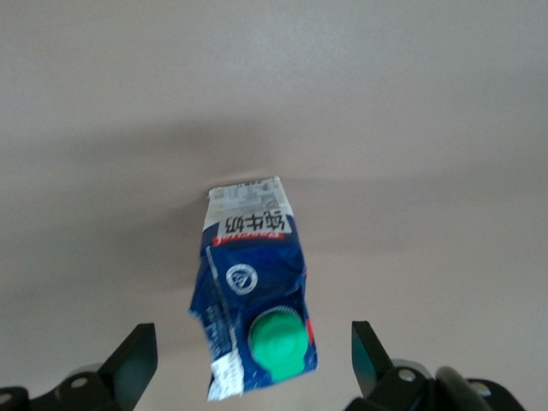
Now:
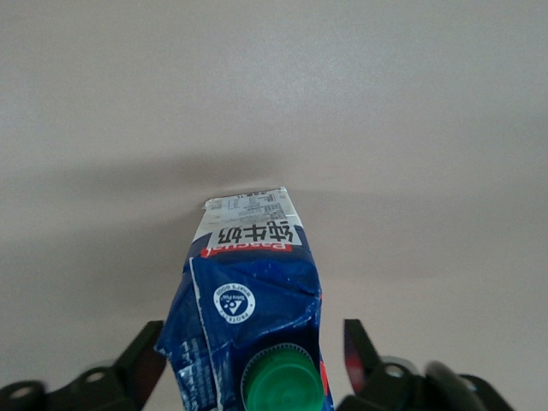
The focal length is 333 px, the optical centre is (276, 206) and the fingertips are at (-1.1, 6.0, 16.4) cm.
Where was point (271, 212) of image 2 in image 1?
[266, 202]
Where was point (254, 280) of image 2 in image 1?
[256, 262]
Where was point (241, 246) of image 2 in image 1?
[244, 235]
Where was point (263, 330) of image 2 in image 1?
[264, 298]
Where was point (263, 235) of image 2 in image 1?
[261, 225]
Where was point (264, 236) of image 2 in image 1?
[261, 226]
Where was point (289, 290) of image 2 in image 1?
[282, 269]
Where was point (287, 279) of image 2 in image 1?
[280, 261]
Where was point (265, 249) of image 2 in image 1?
[262, 238]
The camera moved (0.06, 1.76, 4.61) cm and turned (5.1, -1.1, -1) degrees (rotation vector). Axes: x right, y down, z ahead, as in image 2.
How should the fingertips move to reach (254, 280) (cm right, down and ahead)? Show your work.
In image 1: (256, 262)
Lens distortion: small
Corrected for the turn = (256, 262) rotated by (-5.1, 1.1, 1) degrees = (261, 293)
Parallax in y = 293 − 280 = 13 px
Pixels from centre = 293 − 206 = 87 px
Depth = (focal length × move down − pixels from centre × move ahead) ÷ parallax = (333 × 1.76 − 87 × 4.61) ÷ 13 = (586.08 − 401.07) ÷ 13 = 185.01 ÷ 13 = 14.2 cm
Right of the camera = (x − centre x) × depth ÷ focal length = (254 − 276) × 14.2 ÷ 333 = -0.9 cm
Down from the camera = (y − centre y) × depth ÷ focal length = (280 − 206) × 14.2 ÷ 333 = 3.2 cm
Offset = (right, down, depth) − fingertips = (-0.9, 3.2, 14.2) − (-1.1, 6.0, 16.4) = (0.2, -2.8, -2.2) cm
Is that point where the fingertips would close? no
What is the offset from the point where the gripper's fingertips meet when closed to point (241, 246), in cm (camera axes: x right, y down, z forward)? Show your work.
In image 1: (244, 235)
Lens distortion: small
Corrected for the turn = (244, 235) rotated by (-5.1, 1.1, 1) degrees = (249, 265)
Parallax in y = 265 − 246 = 19 px
Pixels from centre = 265 − 206 = 59 px
Depth = (focal length × move down − pixels from centre × move ahead) ÷ parallax = (333 × 1.76 − 59 × 4.61) ÷ 19 = (586.08 − 271.99) ÷ 19 = 314.09 ÷ 19 = 16.5 cm
Right of the camera = (x − centre x) × depth ÷ focal length = (241 − 276) × 16.5 ÷ 333 = -1.7 cm
Down from the camera = (y − centre y) × depth ÷ focal length = (246 − 206) × 16.5 ÷ 333 = 2.0 cm
Offset = (right, down, depth) − fingertips = (-1.7, 2.0, 16.5) − (-1.1, 6.0, 16.4) = (-0.6, -4.0, 0.1) cm
Is that point where the fingertips would close? no
